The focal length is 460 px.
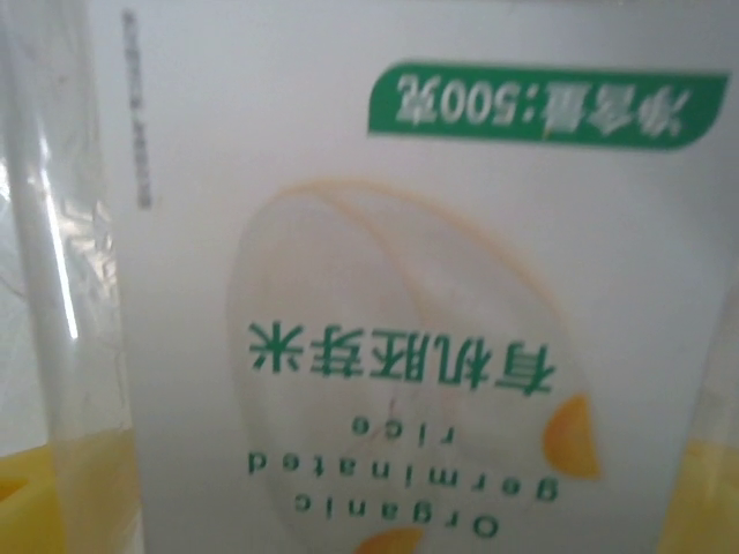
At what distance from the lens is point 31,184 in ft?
0.323

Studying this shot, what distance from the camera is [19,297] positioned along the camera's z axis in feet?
0.345

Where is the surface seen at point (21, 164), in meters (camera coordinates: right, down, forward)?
(-0.074, -0.025, 0.097)

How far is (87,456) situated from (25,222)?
0.056 meters

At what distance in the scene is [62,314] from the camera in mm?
105

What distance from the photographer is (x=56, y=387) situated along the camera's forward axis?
0.111m

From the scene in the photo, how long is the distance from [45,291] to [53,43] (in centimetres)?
5.4

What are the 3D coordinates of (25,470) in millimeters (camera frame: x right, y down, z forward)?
(-54, 31, 72)

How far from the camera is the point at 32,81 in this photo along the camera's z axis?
0.305 ft

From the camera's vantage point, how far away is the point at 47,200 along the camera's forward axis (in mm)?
99

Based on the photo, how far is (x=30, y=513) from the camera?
0.210 ft

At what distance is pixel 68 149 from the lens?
96mm

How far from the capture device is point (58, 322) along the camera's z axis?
10.6cm

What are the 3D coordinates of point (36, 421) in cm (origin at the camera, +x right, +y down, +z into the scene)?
(-8.3, 3.6, 11.4)
